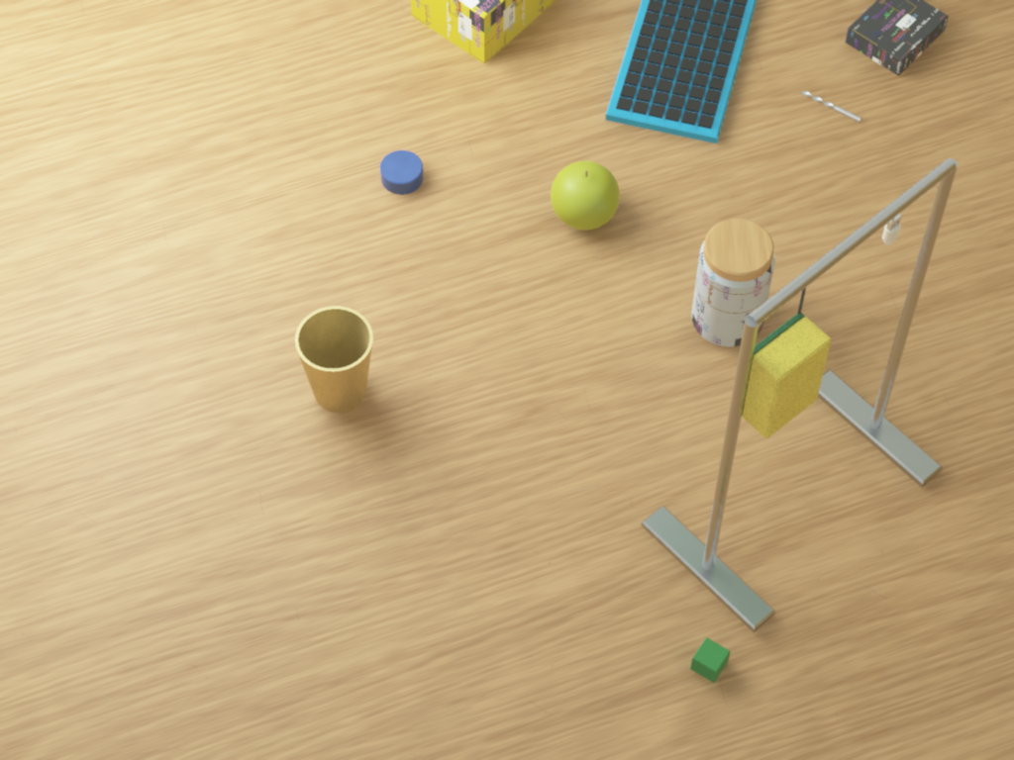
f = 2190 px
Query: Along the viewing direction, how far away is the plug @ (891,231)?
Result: 1.90m
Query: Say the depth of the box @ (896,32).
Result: 2.53m
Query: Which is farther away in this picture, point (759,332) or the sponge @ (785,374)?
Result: point (759,332)
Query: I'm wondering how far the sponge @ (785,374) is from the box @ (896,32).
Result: 0.82m
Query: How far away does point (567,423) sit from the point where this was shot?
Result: 2.28m
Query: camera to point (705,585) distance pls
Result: 2.17m
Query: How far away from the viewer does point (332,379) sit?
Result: 2.21m
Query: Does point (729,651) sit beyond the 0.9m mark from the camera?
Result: yes
